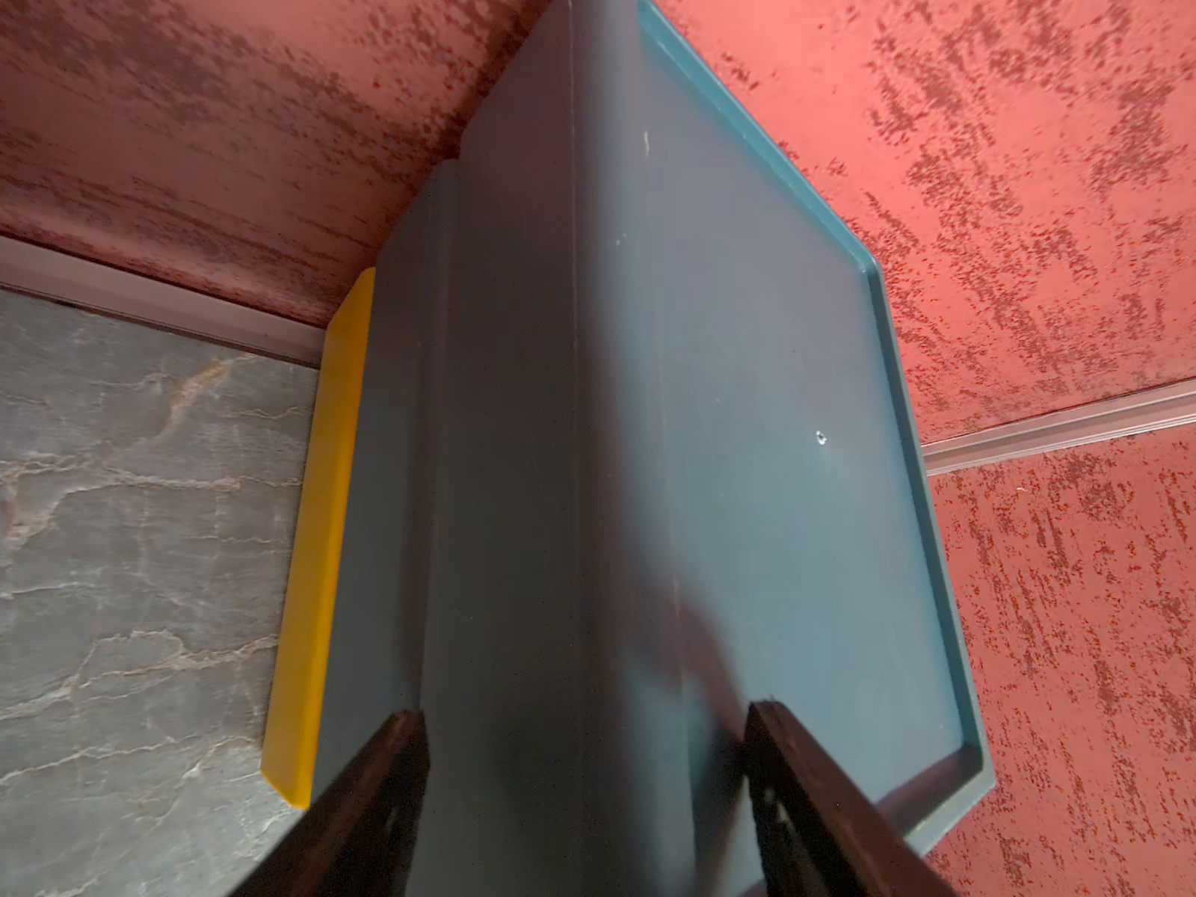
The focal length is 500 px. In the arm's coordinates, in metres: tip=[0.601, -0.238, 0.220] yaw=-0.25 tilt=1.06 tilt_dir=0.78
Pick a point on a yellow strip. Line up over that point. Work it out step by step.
Yellow strip: pixel (300, 670)
Going straight down, the gripper lands at: (587, 729)
Offset right in the image ~ -0.012 m
Offset up in the image ~ 0.008 m
Image right, in the arm's axes = (cos(yaw), sin(yaw)) = (cos(-0.25), sin(-0.25)) = (0.969, -0.247)
Image up, in the arm's axes = (-sin(yaw), cos(yaw)) = (0.247, 0.969)
Move = offset right * image right + offset up * image up = -0.012 * (0.969, -0.247) + 0.008 * (0.247, 0.969) = (-0.010, 0.011) m
New position = tip + move = (0.601, -0.238) + (-0.010, 0.011) = (0.591, -0.227) m
Distance to move = sqrt((-0.010)**2 + 0.011**2) = 0.015 m
Lined up to begin with (within 0.02 m)? 0.015 < 0.02, so yes
